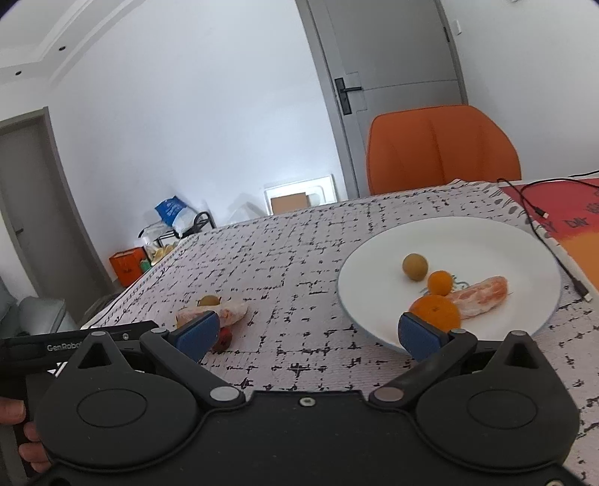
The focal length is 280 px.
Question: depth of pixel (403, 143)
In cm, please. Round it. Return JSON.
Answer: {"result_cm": 70}

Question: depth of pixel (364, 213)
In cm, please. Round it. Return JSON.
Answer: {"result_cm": 46}

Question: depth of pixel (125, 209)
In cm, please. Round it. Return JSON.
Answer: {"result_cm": 208}

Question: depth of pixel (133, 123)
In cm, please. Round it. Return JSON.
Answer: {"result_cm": 172}

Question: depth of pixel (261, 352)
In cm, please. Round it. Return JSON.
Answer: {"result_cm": 24}

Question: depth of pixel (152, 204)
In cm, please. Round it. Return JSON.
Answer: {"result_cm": 203}

